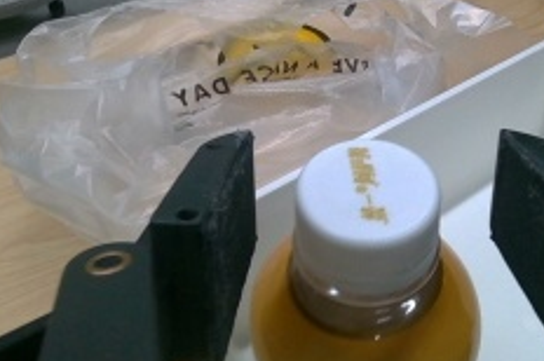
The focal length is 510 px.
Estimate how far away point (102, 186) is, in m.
0.22
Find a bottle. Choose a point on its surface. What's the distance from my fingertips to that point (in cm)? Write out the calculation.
Where the fingertips would meet: at (365, 174), depth ≈ 11.4 cm
Bottle: at (362, 291), depth ≈ 8.3 cm
Forward = object depth - fingertip depth = 8.3 - 11.4 = -3.1 cm
Right of the fingertips ≈ -0.3 cm
Down from the fingertips ≈ 1.7 cm
Distance = sqrt(forward^2 + right^2 + down^2) = sqrt((-3.1)^2 + (-0.3)^2 + 1.7^2) = 3.5 cm
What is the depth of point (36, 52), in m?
0.29
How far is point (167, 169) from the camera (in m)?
0.22
